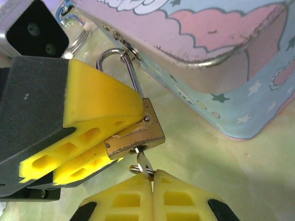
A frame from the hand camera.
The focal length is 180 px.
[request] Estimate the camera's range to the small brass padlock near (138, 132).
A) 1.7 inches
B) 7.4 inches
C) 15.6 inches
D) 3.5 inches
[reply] D) 3.5 inches
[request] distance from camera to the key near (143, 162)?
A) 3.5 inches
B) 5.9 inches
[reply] A) 3.5 inches
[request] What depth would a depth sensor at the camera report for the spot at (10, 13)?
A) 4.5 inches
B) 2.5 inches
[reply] A) 4.5 inches
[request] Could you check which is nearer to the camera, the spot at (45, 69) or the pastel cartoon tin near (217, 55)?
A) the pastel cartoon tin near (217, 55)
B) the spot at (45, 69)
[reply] A) the pastel cartoon tin near (217, 55)
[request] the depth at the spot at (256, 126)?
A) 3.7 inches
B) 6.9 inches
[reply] A) 3.7 inches
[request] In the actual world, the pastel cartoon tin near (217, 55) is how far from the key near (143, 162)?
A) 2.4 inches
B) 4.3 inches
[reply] A) 2.4 inches
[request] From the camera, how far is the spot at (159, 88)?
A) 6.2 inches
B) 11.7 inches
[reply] A) 6.2 inches
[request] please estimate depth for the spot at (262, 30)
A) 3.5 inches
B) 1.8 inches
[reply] B) 1.8 inches
